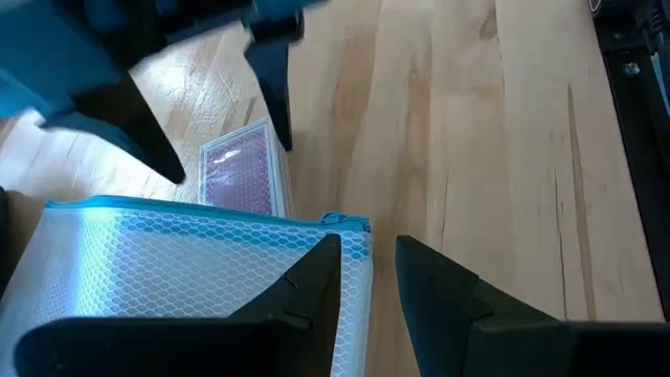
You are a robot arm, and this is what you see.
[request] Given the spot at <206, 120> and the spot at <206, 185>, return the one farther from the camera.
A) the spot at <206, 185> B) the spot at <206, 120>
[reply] B) the spot at <206, 120>
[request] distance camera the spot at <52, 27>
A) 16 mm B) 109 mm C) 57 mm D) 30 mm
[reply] B) 109 mm
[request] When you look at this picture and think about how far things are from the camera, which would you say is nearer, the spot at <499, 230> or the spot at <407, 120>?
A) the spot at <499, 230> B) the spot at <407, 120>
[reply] A) the spot at <499, 230>
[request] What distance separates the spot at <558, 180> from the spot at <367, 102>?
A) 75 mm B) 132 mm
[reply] B) 132 mm
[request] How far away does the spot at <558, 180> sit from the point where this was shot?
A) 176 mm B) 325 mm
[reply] A) 176 mm
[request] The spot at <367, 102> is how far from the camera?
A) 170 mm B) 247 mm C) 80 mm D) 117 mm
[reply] B) 247 mm
